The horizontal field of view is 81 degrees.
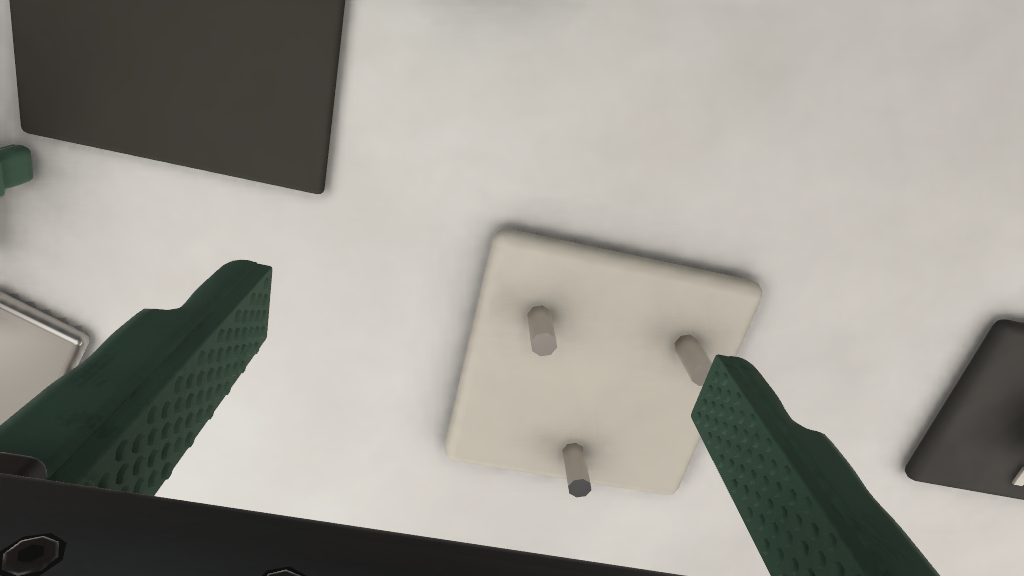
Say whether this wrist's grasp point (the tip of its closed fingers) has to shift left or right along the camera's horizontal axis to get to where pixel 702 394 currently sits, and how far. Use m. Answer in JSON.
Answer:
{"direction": "right", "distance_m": 0.054}

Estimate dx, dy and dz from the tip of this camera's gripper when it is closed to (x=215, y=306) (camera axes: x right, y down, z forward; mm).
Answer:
(-54, -11, -33)

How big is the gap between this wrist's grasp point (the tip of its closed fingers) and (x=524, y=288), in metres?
0.228

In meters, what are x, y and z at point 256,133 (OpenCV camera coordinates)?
(-0.146, -0.088, 0.346)

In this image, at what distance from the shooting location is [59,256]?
1.248ft

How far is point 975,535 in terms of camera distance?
0.504 metres

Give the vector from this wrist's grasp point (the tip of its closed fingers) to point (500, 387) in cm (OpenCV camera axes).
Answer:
(-0.4, 5.3, 25.7)

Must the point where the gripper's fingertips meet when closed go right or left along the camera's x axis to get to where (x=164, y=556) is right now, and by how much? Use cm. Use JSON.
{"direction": "left", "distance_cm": 2.7}

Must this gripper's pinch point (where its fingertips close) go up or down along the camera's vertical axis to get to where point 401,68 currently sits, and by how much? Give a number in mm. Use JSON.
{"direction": "up", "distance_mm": 138}

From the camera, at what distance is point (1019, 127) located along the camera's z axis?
36.6 cm

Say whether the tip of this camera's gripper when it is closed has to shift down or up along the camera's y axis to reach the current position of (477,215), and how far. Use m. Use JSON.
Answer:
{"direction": "up", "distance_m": 0.060}

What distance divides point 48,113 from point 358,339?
0.216 meters

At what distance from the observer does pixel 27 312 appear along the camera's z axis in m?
0.385

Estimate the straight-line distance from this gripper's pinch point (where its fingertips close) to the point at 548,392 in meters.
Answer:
0.267

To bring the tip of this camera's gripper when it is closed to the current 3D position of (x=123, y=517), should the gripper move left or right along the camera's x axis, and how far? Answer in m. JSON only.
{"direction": "left", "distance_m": 0.032}

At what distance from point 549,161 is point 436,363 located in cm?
15.9

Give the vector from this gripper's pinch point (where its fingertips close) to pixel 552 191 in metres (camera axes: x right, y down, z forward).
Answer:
(0.029, -0.074, 0.221)

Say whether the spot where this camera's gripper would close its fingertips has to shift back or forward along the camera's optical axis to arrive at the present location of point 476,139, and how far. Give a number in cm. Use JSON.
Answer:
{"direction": "forward", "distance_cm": 20.7}

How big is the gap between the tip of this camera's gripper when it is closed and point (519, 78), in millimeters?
236

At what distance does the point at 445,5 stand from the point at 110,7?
17.5cm
